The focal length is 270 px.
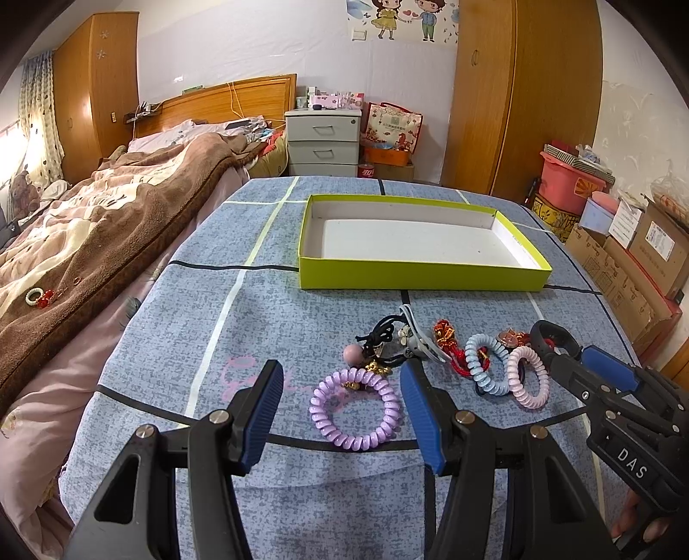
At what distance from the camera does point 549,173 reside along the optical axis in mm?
776

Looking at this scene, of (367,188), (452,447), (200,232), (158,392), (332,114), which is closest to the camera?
(452,447)

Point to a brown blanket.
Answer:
[86,240]

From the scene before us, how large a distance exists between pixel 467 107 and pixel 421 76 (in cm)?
44.4

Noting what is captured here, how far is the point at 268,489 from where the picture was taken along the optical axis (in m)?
0.12

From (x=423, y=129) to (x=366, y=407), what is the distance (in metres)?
1.89

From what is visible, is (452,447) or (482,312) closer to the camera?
(452,447)

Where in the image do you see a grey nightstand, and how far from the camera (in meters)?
(323, 142), 1.223 meters

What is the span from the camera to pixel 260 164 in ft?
3.39

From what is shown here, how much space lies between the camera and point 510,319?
21.8cm

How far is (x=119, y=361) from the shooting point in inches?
6.33

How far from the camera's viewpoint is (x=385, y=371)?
17.8 cm

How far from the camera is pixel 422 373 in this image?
0.10 metres

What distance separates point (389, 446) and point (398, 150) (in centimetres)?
168.0

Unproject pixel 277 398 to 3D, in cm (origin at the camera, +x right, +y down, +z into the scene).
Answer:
(-2.7, 4.4, 10.6)

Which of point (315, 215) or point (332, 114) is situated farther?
point (332, 114)

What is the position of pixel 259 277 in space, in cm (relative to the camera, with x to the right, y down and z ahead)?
(-7.8, -1.8, 24.5)

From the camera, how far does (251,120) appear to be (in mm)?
1289

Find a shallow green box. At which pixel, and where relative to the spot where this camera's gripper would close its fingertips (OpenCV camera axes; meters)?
(421, 276), offset (0.072, -0.052, 0.097)

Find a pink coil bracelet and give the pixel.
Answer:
(528,400)

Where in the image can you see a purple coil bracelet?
(318, 409)

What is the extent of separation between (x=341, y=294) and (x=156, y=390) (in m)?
0.17
